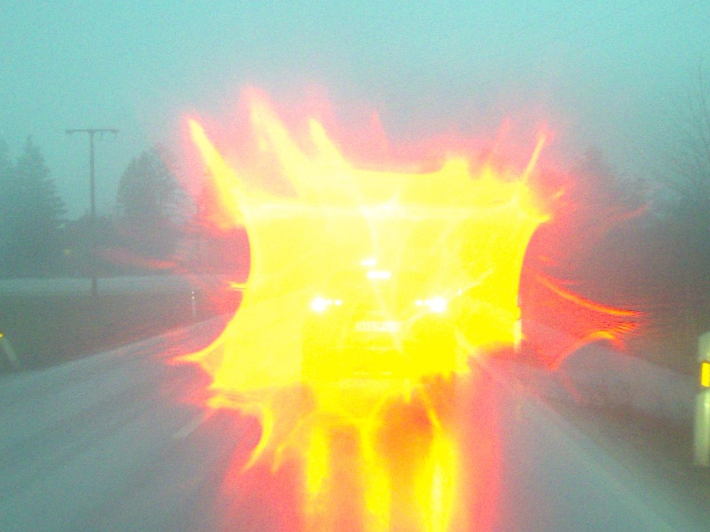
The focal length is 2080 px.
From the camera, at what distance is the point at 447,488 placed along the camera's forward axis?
22318 mm

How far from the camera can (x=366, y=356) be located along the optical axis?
2248 centimetres

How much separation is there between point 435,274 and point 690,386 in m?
6.54

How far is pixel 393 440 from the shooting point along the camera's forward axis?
885 inches

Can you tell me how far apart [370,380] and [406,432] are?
0.69m

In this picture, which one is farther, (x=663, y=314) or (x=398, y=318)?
(x=398, y=318)

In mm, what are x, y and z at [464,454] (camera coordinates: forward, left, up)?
(22542, -1185, -2037)

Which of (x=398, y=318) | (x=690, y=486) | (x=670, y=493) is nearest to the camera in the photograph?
(x=670, y=493)

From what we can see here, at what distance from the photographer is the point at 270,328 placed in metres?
22.5

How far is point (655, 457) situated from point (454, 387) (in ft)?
14.6

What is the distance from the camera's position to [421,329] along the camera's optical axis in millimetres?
22458

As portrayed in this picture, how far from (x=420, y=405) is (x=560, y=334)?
1439 cm

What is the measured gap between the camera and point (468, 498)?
22407 millimetres

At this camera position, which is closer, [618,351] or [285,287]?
[618,351]

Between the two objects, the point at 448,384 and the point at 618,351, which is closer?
the point at 618,351

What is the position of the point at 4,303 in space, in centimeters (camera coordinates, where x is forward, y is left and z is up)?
(3522, 591, -63)

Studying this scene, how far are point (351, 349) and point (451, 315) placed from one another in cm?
114

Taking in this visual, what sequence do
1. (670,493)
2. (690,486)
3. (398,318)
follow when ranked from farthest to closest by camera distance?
(398,318) → (690,486) → (670,493)

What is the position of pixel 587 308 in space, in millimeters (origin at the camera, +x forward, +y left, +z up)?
(36589, -4112, -733)

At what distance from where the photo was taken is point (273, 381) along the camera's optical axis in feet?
73.8

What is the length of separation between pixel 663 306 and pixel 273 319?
23.1ft

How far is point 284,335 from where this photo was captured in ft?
73.8

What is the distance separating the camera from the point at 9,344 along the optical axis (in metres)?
35.3
